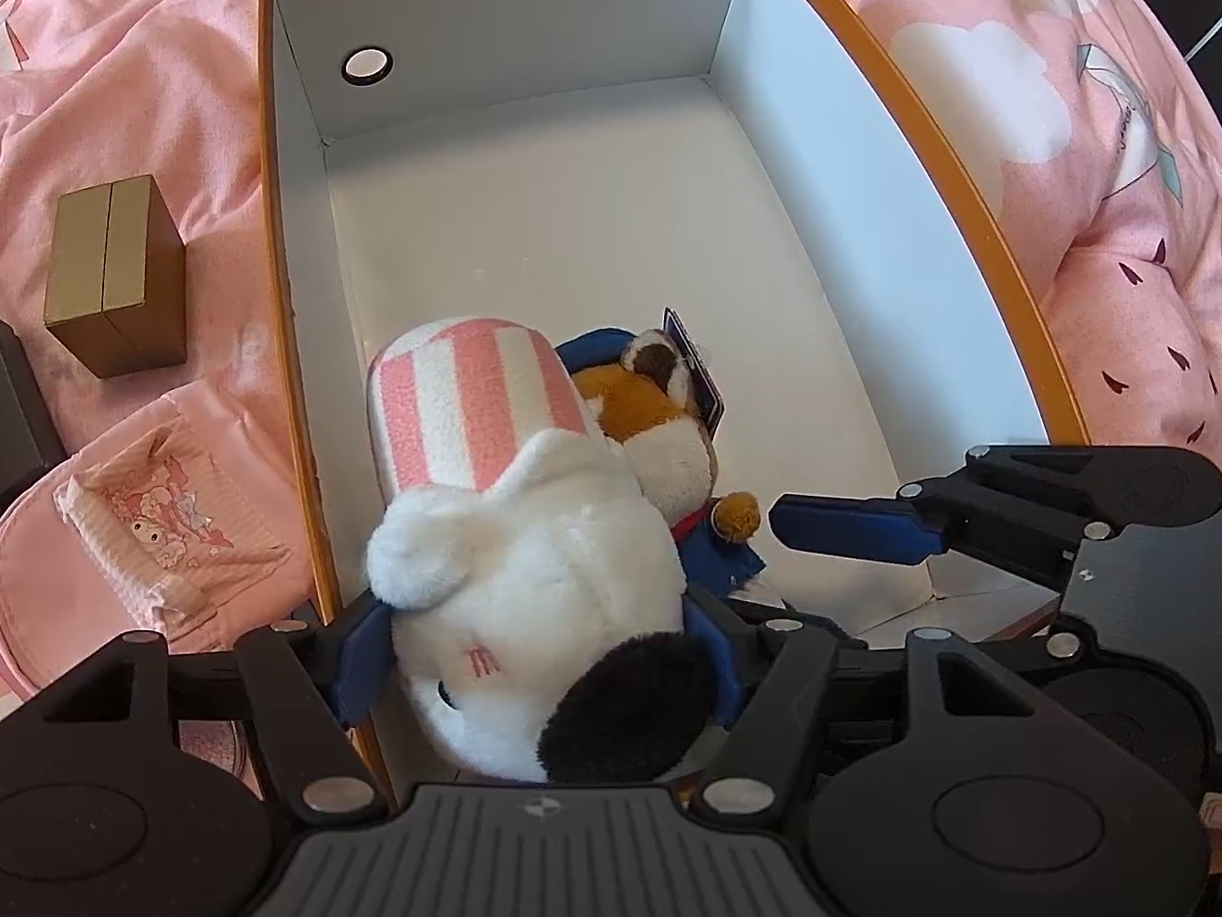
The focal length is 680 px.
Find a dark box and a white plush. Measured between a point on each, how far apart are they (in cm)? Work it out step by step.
Dark box: pixel (1, 407), depth ~ 21.3 cm
White plush: pixel (524, 576), depth ~ 12.5 cm
Difference in the image plane ~ 21.9 cm
Depth difference = 21.3 - 12.5 = 8.8 cm
Total distance = sqrt(difference in the image plane**2 + depth difference**2) = sqrt(21.9**2 + 8.8**2) = 23.6 cm
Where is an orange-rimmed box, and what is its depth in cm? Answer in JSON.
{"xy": [564, 123], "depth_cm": 31.6}
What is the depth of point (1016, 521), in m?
0.140
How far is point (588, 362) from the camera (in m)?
0.225
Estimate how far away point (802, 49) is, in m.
0.242
